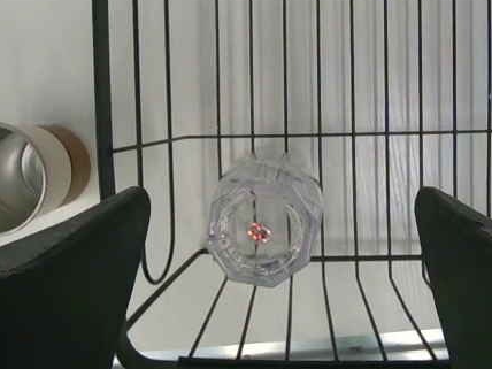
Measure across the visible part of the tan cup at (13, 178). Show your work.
True size ≈ 7.7 cm
Edges: (13, 127), (13, 231)
Size in pixels = 231 - 127 = 104 px
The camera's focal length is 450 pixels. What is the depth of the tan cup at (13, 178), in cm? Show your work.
Distance = focal length * true size / size in pixels = 450 * 7.7 / 104 = 33.3 cm
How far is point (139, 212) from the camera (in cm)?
14.2
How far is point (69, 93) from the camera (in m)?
0.377
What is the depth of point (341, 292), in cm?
37.8
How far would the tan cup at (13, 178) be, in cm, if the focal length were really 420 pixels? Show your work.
Distance = focal length * true size / size in pixels = 420 * 7.7 / 104 = 31.1 cm
